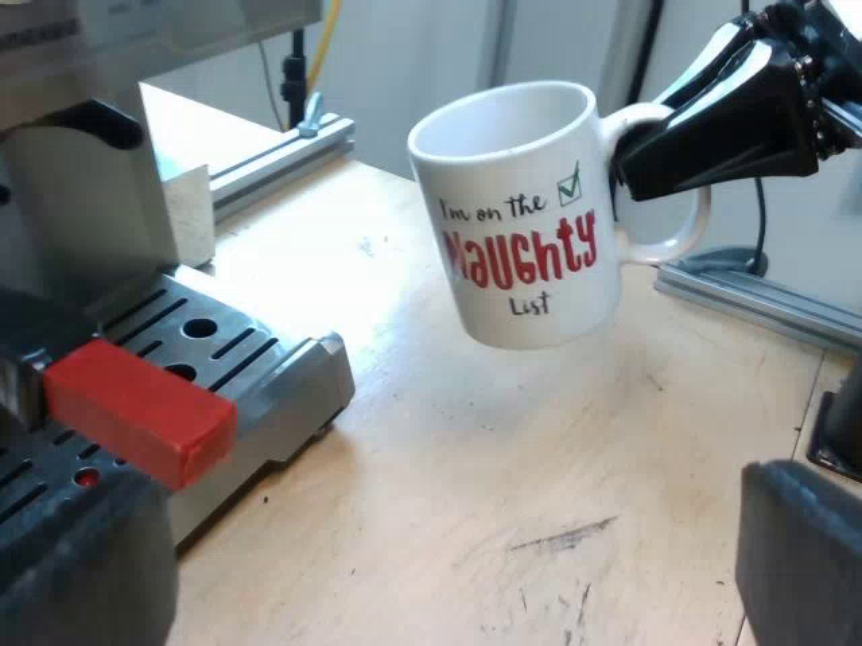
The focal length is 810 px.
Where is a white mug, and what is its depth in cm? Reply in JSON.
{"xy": [509, 160], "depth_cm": 31.0}
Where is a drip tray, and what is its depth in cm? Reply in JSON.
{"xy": [288, 384], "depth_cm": 42.8}
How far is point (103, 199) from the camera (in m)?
0.434
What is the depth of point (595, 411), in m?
0.523
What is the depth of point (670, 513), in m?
0.459
